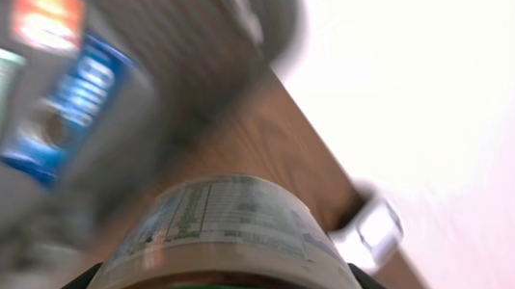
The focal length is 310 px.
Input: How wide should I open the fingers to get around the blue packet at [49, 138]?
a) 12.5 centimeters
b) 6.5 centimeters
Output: b
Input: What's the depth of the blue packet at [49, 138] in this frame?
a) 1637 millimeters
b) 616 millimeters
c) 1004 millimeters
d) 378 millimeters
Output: d
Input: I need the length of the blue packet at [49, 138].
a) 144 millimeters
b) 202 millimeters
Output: b
